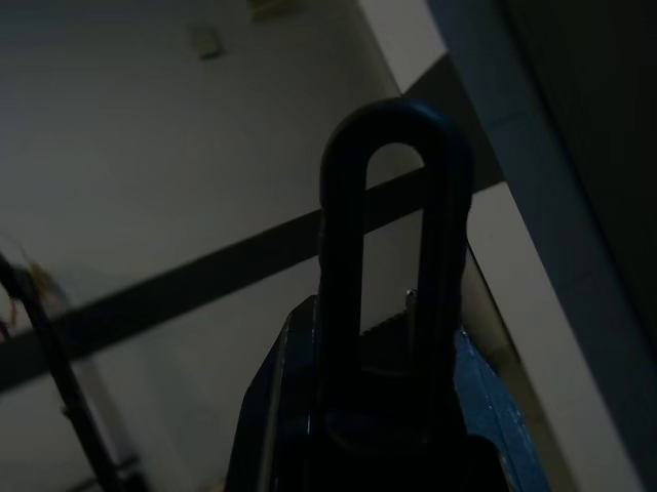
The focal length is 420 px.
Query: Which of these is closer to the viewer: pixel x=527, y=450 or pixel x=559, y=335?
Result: pixel x=527, y=450
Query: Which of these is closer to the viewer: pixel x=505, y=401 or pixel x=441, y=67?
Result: pixel x=505, y=401
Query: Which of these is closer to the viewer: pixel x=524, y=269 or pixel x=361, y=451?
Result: pixel x=361, y=451
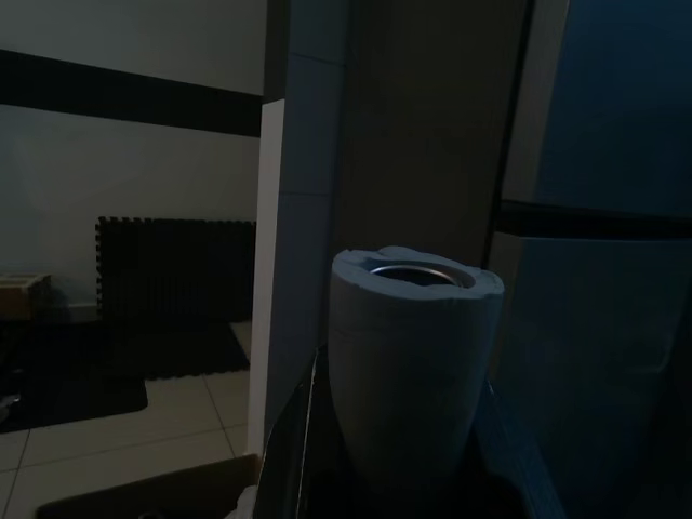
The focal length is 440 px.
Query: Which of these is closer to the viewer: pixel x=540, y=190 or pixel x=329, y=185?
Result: pixel x=540, y=190
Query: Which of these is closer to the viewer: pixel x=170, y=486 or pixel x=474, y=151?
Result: pixel x=474, y=151
